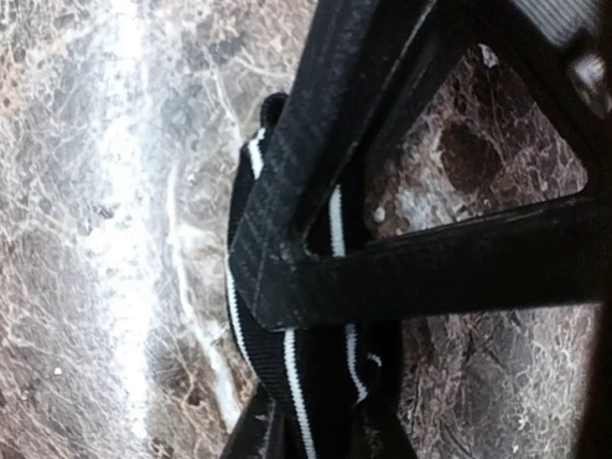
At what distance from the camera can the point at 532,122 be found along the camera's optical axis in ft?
0.322

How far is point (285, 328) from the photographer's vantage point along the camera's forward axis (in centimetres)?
6.9

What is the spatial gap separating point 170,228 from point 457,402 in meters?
0.083

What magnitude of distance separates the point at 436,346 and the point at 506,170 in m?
0.047

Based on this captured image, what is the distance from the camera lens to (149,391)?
90 millimetres

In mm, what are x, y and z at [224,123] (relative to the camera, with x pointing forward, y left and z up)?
(89, 18, 23)

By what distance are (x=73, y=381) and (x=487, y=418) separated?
0.108 meters

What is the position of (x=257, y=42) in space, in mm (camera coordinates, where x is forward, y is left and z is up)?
(89, 11, 42)

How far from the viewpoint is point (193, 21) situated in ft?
0.286

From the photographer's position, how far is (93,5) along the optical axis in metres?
0.084

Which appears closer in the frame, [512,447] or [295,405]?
[295,405]

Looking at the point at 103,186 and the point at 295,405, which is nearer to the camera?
the point at 295,405

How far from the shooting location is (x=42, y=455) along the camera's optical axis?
0.087 m

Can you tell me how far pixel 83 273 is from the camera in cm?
8.7

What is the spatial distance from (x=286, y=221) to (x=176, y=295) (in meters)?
0.040

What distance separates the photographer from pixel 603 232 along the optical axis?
0.033 metres

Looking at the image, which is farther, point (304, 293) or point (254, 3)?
point (254, 3)

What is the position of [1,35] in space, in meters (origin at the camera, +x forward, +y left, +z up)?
(0.081, 0.077, 0.049)

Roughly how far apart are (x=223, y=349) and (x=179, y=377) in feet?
0.042

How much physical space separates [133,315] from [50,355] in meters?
0.025

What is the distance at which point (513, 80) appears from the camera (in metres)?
0.097
